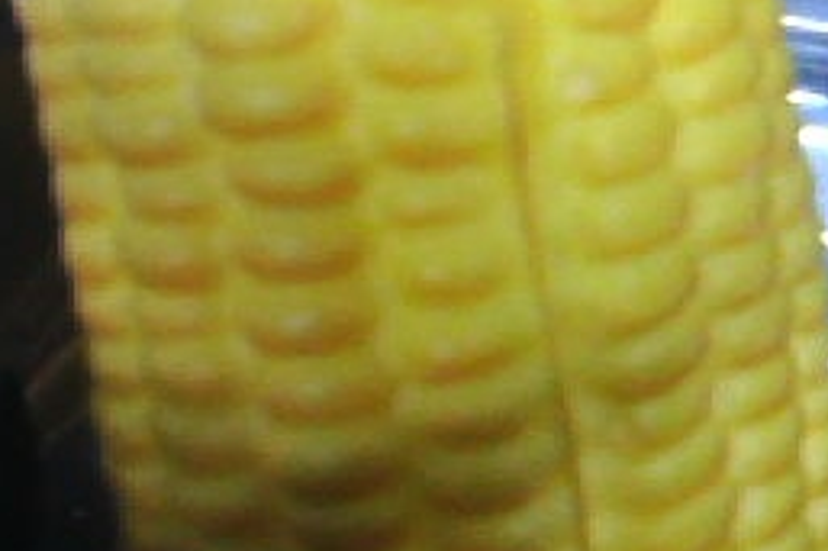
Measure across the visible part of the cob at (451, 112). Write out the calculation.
Actual size ~ 4.1 cm
Opposite edges: (54, 185), (783, 53)
Size in pixels = sqrt((783 - 54)**2 + (185 - 53)**2) = 741 px
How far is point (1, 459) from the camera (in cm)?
10.5
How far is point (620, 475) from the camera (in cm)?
8.7
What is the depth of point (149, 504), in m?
0.088
